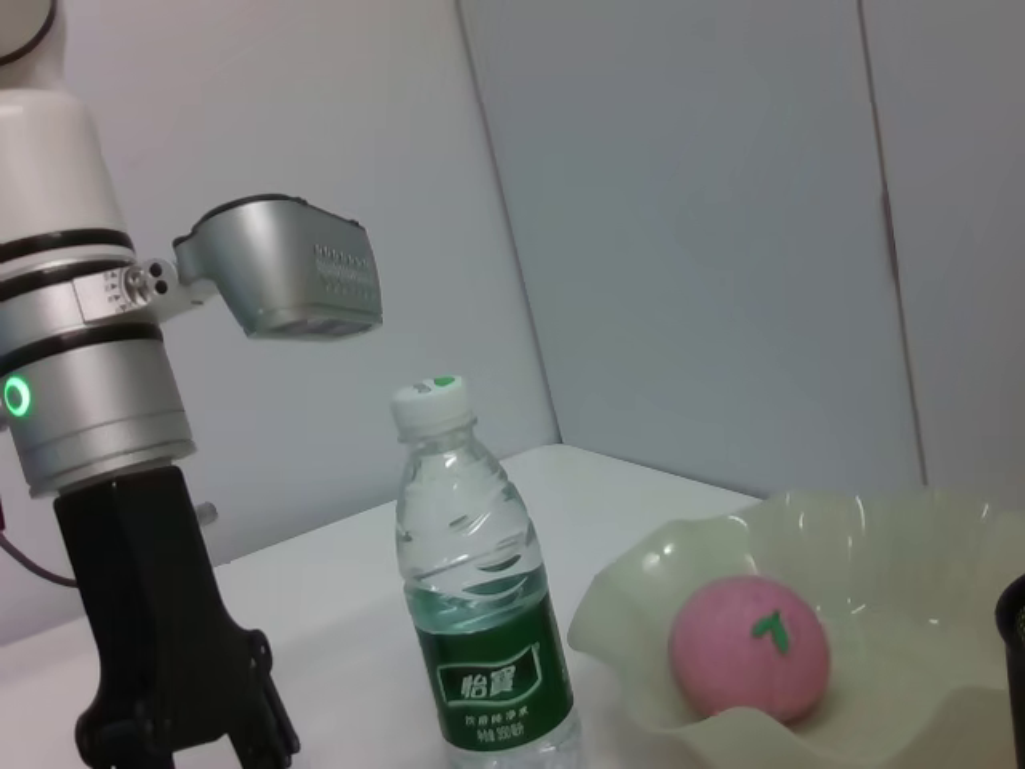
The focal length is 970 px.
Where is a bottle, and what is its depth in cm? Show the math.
Position in the image: (471, 567)
Edges: (405, 596), (543, 565)
Span in the image = √((543 - 405)² + (596 - 565)²) = 141 px
Actual span ≈ 5.9 cm
Distance from the camera = focal length · actual span / span in the image = 970 · 5.9 / 141 = 40.6 cm
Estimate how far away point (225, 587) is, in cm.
73.1
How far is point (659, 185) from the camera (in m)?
0.676
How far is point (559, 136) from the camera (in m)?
0.765
